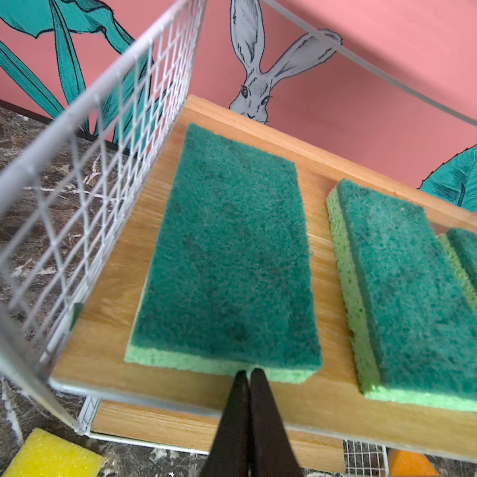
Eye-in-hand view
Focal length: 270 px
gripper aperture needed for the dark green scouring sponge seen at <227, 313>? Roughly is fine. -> The physical width of the dark green scouring sponge seen at <227, 313> comes out to 7 centimeters.
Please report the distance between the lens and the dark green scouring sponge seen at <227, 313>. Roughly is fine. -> The dark green scouring sponge seen at <227, 313> is at a depth of 10 centimeters.
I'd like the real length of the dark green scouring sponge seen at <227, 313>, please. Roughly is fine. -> Based on the photo, the length of the dark green scouring sponge seen at <227, 313> is estimated at 12 centimeters.
